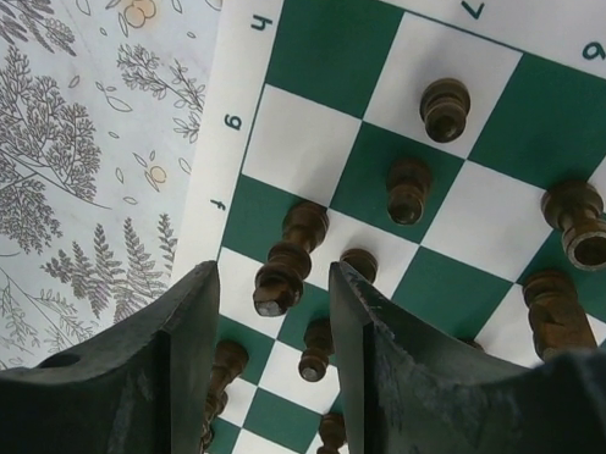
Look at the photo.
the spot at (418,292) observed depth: 193 mm
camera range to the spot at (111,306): 245 mm
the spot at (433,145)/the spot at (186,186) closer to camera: the spot at (433,145)
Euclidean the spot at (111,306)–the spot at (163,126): 110 mm
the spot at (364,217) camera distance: 183 mm
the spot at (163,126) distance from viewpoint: 186 mm
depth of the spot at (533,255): 174 mm
